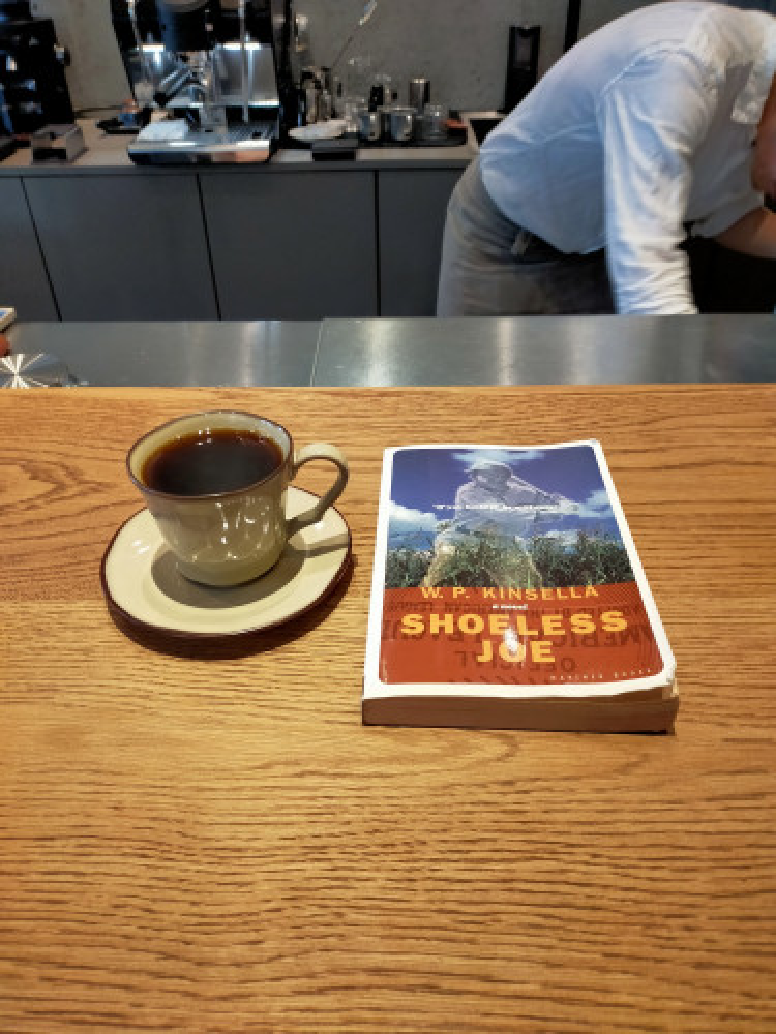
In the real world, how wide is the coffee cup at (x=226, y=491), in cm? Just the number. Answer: 9.2
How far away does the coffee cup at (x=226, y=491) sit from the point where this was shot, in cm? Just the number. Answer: 53.6
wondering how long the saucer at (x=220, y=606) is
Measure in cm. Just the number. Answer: 13.1
